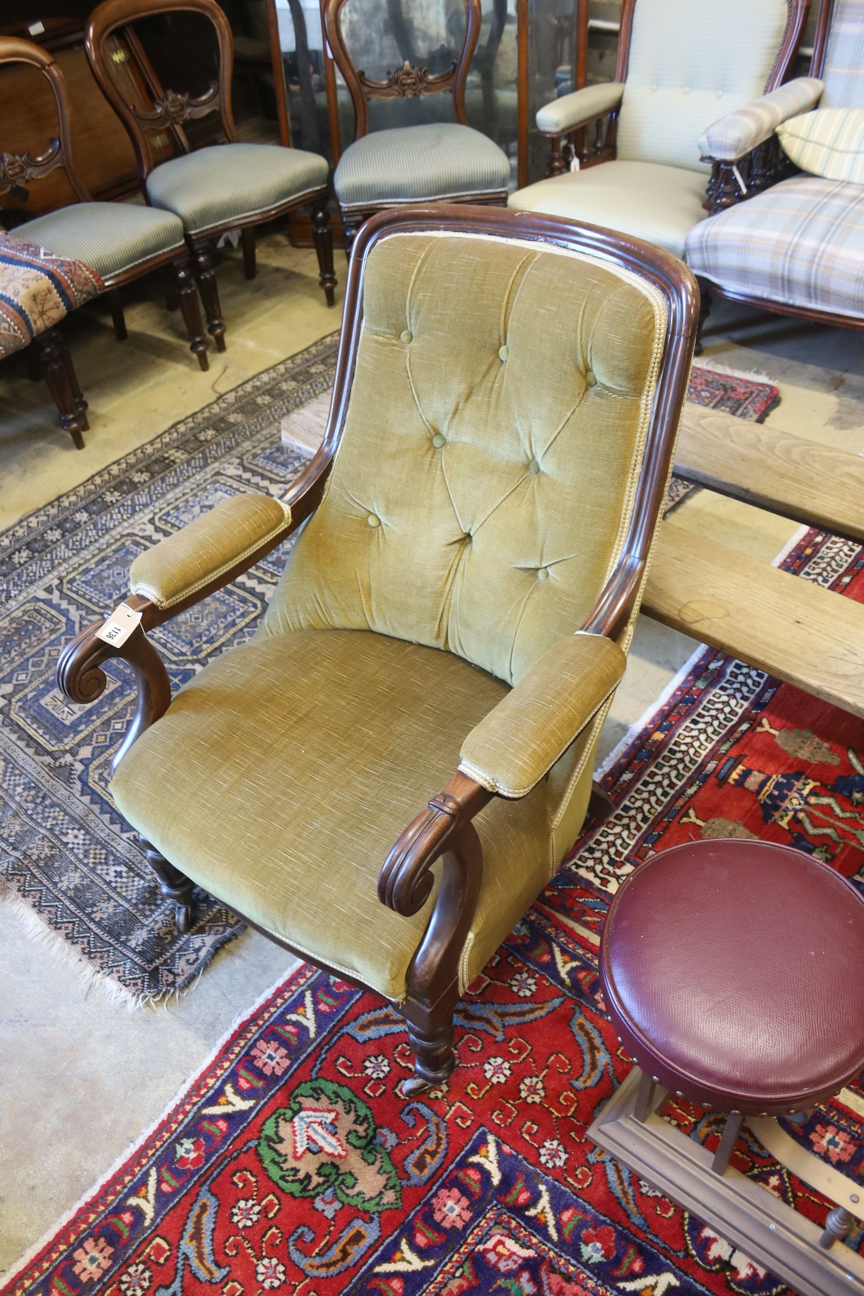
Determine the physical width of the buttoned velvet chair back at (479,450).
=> Best guess: 0.55 meters.
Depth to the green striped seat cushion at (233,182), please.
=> I'd estimate 2.93 meters.
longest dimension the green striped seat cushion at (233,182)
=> My estimate is 0.43 meters.
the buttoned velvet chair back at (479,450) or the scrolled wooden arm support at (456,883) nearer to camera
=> Going with the scrolled wooden arm support.
